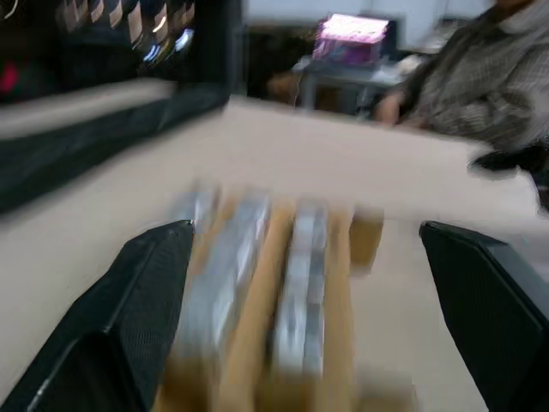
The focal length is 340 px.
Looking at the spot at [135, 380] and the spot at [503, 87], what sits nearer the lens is the spot at [135, 380].
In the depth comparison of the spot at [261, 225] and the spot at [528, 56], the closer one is the spot at [261, 225].
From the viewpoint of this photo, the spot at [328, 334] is 16.1 centimeters away.
